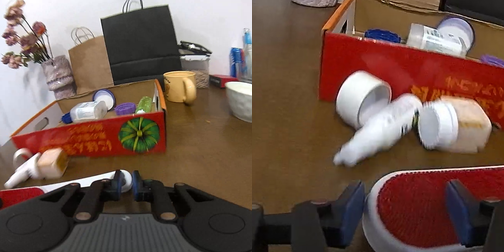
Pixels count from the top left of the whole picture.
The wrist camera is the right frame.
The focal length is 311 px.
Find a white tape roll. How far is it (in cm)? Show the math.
Pixel: (361, 97)
Endpoints: (341, 117), (379, 79)
Span in the image = √((379 - 341)² + (117 - 79)²) = 54 px
True span ≈ 4.6 cm
Depth = focal length × true span / span in the image = 311 × 4.6 / 54 = 26.5 cm
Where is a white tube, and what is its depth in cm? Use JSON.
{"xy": [379, 131], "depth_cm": 23.2}
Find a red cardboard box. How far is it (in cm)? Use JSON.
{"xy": [450, 91], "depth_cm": 29.4}
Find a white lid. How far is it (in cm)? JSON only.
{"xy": [436, 125], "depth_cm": 24.6}
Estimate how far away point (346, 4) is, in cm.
37.6
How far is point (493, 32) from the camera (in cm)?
49.1
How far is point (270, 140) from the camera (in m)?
0.229
